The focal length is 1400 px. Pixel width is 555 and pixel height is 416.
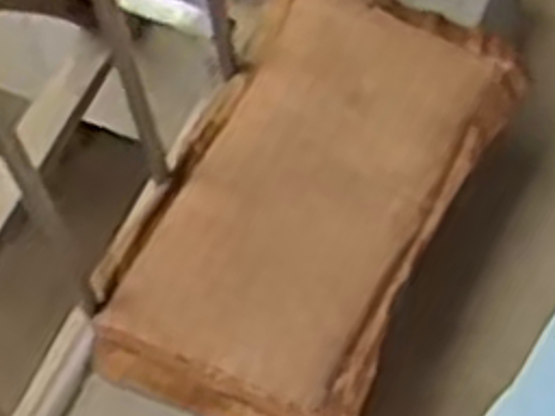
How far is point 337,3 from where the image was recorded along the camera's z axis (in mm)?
1378

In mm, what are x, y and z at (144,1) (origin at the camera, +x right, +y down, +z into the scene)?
(-133, -207, 1420)

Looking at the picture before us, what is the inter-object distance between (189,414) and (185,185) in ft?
0.70

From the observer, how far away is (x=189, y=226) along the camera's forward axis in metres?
1.29

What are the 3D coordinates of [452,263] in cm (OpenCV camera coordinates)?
(19.5, 6.2, 155.8)

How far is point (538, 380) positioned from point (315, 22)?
35.17 inches

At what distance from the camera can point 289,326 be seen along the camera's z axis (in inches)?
49.00

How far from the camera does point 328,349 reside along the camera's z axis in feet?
4.07

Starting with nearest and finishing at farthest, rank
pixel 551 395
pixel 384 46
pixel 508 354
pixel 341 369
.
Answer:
1. pixel 551 395
2. pixel 341 369
3. pixel 384 46
4. pixel 508 354

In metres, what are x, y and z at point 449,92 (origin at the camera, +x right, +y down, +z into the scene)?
(0.168, -0.113, 1.357)

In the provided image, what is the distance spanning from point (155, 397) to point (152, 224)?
0.538 ft

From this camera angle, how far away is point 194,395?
1.24 metres

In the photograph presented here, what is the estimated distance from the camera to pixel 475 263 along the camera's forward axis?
156.2 centimetres

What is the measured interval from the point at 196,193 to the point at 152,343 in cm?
15.0

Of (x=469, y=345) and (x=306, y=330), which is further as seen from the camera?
(x=469, y=345)

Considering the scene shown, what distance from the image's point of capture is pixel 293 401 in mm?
1223

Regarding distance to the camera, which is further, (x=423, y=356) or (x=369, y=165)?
(x=423, y=356)

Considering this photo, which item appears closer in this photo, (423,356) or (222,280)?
(222,280)

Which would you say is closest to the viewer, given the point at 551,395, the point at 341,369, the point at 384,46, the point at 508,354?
the point at 551,395

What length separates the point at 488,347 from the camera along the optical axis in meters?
1.52

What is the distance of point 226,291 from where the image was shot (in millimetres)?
1256

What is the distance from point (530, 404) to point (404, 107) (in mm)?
854

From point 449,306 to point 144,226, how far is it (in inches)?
15.60
